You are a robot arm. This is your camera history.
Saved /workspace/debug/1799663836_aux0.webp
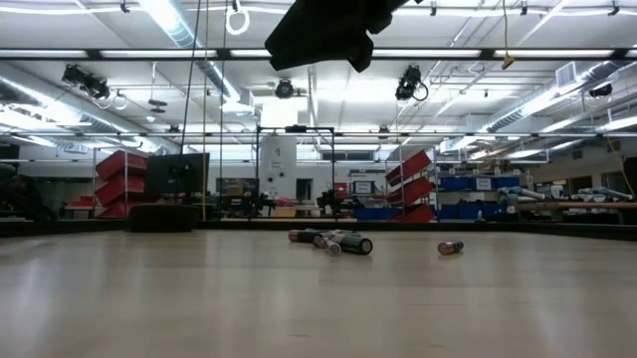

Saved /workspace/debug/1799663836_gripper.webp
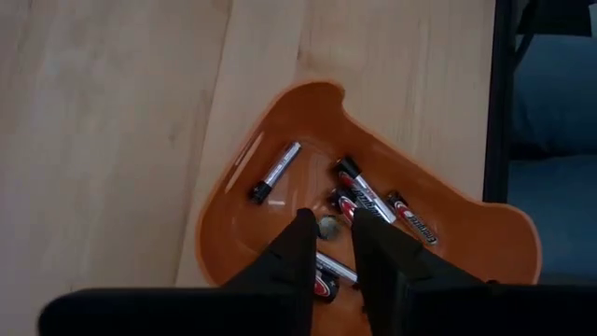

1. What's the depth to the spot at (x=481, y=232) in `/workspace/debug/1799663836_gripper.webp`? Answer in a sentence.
The distance from the camera to the spot at (x=481, y=232) in `/workspace/debug/1799663836_gripper.webp` is 172 mm.
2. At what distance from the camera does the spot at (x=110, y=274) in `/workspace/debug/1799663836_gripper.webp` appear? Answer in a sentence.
The spot at (x=110, y=274) in `/workspace/debug/1799663836_gripper.webp` lies at roughly 160 mm from the camera.
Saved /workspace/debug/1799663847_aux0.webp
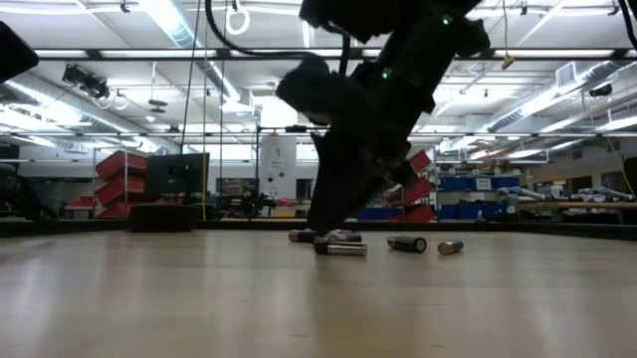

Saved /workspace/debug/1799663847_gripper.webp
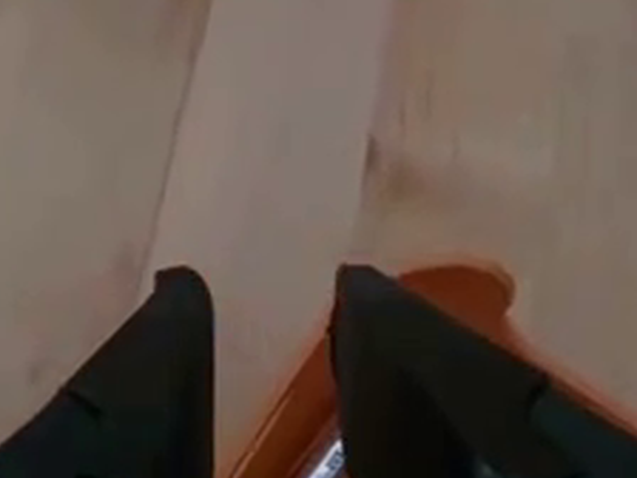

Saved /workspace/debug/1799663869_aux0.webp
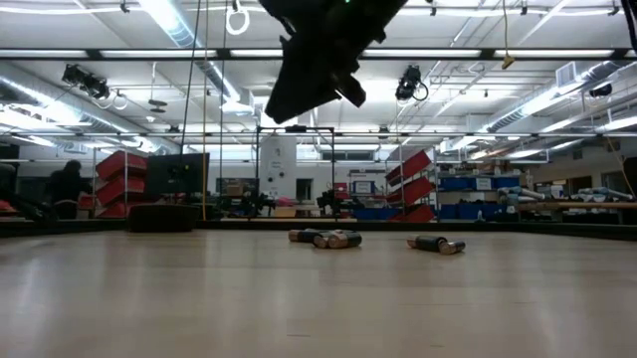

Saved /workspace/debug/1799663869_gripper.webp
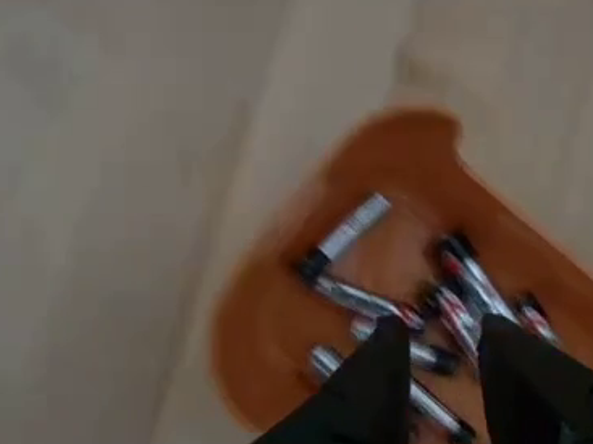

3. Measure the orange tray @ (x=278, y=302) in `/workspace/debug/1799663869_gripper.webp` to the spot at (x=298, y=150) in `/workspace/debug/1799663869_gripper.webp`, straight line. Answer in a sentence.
As the crow flies, the orange tray @ (x=278, y=302) in `/workspace/debug/1799663869_gripper.webp` to the spot at (x=298, y=150) in `/workspace/debug/1799663869_gripper.webp` is 58 mm.
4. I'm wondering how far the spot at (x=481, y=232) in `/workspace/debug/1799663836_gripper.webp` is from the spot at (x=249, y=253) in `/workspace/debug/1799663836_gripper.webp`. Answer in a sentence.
The straight-line distance between the spot at (x=249, y=253) in `/workspace/debug/1799663836_gripper.webp` and the spot at (x=481, y=232) in `/workspace/debug/1799663836_gripper.webp` is 133 mm.
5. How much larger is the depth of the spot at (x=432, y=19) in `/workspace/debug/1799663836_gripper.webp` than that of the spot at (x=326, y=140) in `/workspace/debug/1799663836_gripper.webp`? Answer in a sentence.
The distance from the camera to the spot at (x=432, y=19) in `/workspace/debug/1799663836_gripper.webp` exceeds that to the spot at (x=326, y=140) in `/workspace/debug/1799663836_gripper.webp` by 40 mm.
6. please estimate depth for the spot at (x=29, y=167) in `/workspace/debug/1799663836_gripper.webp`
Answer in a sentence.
The range from the camera to the spot at (x=29, y=167) in `/workspace/debug/1799663836_gripper.webp` is 156 mm.
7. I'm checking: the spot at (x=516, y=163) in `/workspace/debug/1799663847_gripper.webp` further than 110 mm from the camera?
Yes
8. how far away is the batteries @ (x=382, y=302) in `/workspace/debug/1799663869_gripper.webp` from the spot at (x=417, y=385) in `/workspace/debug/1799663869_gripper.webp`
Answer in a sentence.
The spot at (x=417, y=385) in `/workspace/debug/1799663869_gripper.webp` and the batteries @ (x=382, y=302) in `/workspace/debug/1799663869_gripper.webp` are 33 mm apart.
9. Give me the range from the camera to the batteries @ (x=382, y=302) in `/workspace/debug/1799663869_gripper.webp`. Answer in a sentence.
The batteries @ (x=382, y=302) in `/workspace/debug/1799663869_gripper.webp` has a depth from the camera of 188 mm.
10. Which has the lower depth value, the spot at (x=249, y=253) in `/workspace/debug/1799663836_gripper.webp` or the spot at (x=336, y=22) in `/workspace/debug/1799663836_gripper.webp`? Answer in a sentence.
Comparing how far the spot at (x=249, y=253) in `/workspace/debug/1799663836_gripper.webp` and the spot at (x=336, y=22) in `/workspace/debug/1799663836_gripper.webp` are from the camera, the nearer is the spot at (x=249, y=253) in `/workspace/debug/1799663836_gripper.webp`.
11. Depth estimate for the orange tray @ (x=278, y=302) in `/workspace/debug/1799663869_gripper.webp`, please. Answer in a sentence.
Looking through the camera, the orange tray @ (x=278, y=302) in `/workspace/debug/1799663869_gripper.webp` is about 189 mm away.
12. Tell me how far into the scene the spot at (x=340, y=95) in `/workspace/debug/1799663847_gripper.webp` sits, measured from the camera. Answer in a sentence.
The camera is separated from the spot at (x=340, y=95) in `/workspace/debug/1799663847_gripper.webp` by 234 mm.
